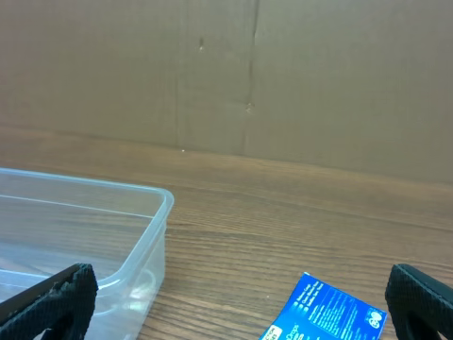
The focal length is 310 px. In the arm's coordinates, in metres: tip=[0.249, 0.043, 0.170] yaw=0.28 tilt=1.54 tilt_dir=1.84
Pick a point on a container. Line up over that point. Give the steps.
Container: pixel (28, 222)
Going straight down, the gripper lands: below the picture
Offset right in the picture ≈ -0.237 m
Offset up in the picture ≈ 0.222 m
Picture right, in the arm's axes = (cos(yaw), sin(yaw)) = (cos(0.28), sin(0.28)) = (0.961, 0.276)
Picture up, in the arm's axes = (-sin(yaw), cos(yaw)) = (-0.276, 0.961)
Move = offset right × picture right + offset up × picture up = -0.237 × (0.961, 0.276) + 0.222 × (-0.276, 0.961) = (-0.289, 0.148) m
New position = tip + move = (0.249, 0.043) + (-0.289, 0.148) = (-0.040, 0.191) m
Length of the move = √((-0.289)² + 0.148²) = 0.325 m
Lined up before moving (within 0.02 m)? 0.325 ≥ 0.02, so no
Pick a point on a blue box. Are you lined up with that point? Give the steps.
Blue box: pixel (325, 314)
Going straight down, the gripper lands: below the picture
Offset right in the picture ≈ 0.087 m
Offset up in the picture ≈ 0.111 m
Picture right, in the arm's axes = (cos(yaw), sin(yaw)) = (cos(0.28), sin(0.28)) = (0.961, 0.276)
Picture up, in the arm's axes = (-sin(yaw), cos(yaw)) = (-0.276, 0.961)
Move = offset right × picture right + offset up × picture up = 0.087 × (0.961, 0.276) + 0.111 × (-0.276, 0.961) = (0.053, 0.131) m
New position = tip + move = (0.249, 0.043) + (0.053, 0.131) = (0.302, 0.174) m
Length of the move = √(0.053² + 0.131²) = 0.141 m
Lined up (within 0.02 m)? 0.141 ≥ 0.02, so no
